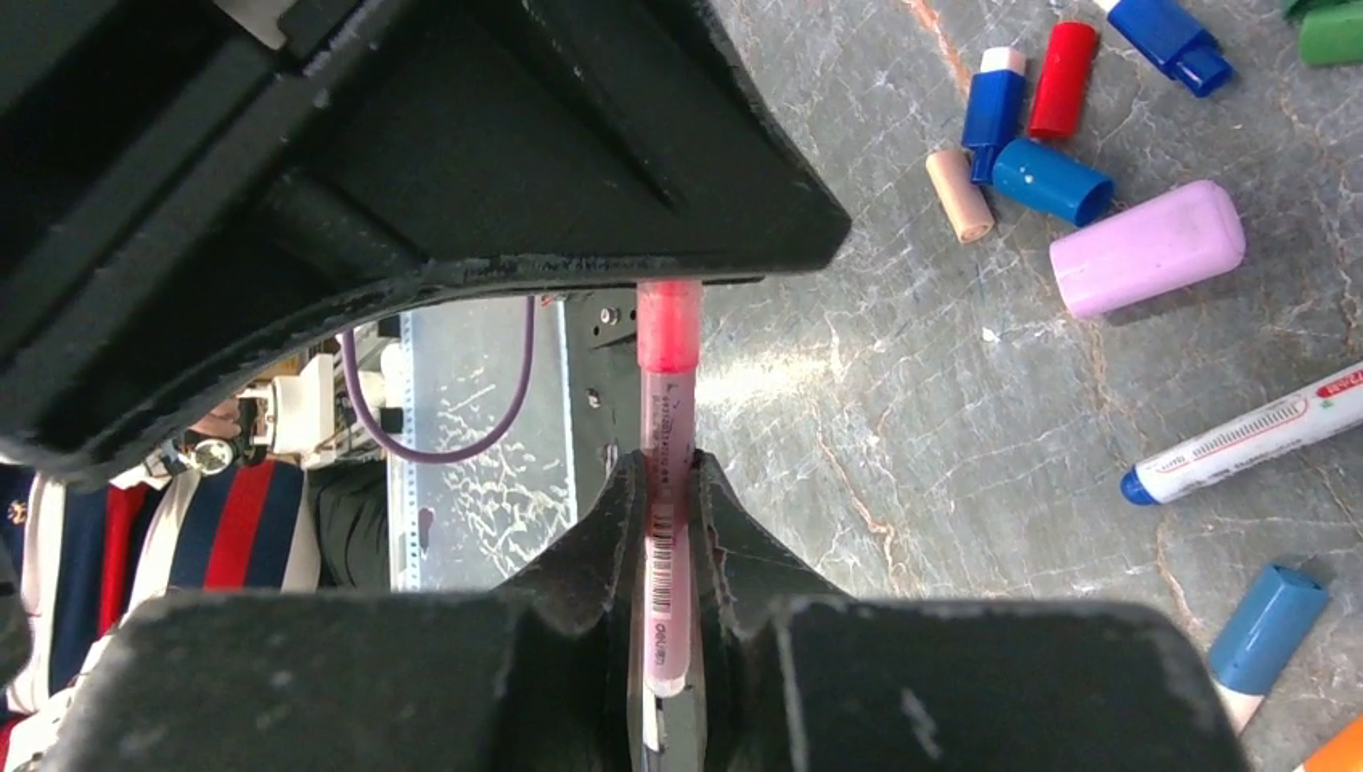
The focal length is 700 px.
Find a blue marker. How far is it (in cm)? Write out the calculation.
Pixel: (1000, 81)
Opposite edges: (980, 181), (1005, 47)
Apparent size = sqrt((1005 - 980)^2 + (181 - 47)^2) = 136 px
True size: about 4.0 cm
Distance from the camera = focal length * true size / apparent size = 700 * 4.0 / 136 = 20.6 cm
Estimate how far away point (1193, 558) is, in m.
0.18
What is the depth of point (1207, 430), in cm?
17.2
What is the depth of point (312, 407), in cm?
95.4
